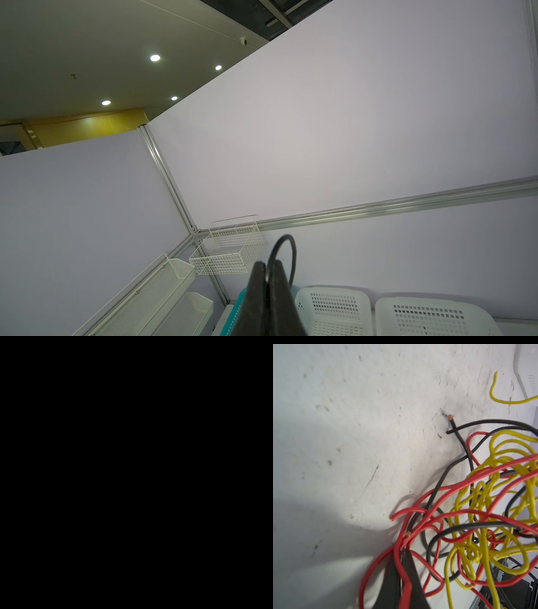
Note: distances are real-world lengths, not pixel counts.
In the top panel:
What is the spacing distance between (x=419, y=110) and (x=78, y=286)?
3.548 feet

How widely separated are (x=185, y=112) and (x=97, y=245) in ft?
1.74

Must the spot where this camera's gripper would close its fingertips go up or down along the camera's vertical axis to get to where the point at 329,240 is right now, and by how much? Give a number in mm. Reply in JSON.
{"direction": "down", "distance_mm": 215}

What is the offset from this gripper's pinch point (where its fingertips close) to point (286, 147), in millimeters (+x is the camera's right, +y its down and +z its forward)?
(71, -99, 552)

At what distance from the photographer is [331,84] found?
540mm

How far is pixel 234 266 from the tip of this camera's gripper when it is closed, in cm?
73.7

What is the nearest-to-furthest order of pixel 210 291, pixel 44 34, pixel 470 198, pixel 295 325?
pixel 295 325
pixel 470 198
pixel 210 291
pixel 44 34

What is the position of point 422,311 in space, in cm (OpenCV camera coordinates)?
(46.7, 41.7, 56.4)

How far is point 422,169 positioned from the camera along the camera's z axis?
20.45 inches

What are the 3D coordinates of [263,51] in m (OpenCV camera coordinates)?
(-0.008, -0.321, 0.583)

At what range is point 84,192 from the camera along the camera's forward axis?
0.64m

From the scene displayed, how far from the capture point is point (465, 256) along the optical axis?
0.54 m

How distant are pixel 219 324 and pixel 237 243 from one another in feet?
1.25

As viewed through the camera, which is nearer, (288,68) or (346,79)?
(346,79)

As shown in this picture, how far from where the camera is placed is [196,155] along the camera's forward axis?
80.6cm

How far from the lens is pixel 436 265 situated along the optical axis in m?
0.58

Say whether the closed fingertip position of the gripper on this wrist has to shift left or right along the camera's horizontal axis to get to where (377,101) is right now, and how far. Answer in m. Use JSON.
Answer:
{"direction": "right", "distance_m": 0.303}

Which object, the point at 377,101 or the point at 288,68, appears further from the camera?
the point at 288,68

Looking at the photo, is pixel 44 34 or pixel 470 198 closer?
pixel 470 198

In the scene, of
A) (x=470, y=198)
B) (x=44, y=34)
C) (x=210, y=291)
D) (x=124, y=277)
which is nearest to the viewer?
(x=470, y=198)

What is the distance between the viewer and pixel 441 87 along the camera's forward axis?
0.46m

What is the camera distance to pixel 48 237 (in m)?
0.55

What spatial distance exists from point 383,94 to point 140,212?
0.94 m

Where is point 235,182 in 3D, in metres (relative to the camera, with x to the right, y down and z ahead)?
(-0.124, 0.078, 0.772)

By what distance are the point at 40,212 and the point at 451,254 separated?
3.947ft

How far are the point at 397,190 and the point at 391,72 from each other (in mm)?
307

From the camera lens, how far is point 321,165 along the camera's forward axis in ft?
2.03
